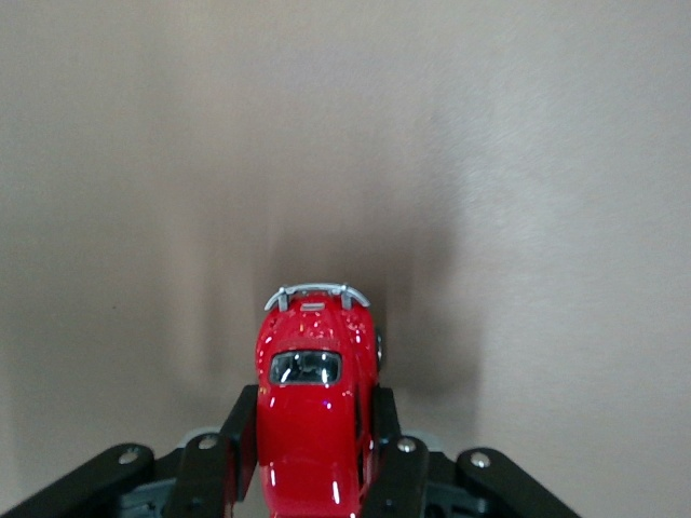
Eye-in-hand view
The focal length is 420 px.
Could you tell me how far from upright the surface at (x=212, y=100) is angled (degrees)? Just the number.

90

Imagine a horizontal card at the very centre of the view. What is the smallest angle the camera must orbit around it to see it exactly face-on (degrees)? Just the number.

10

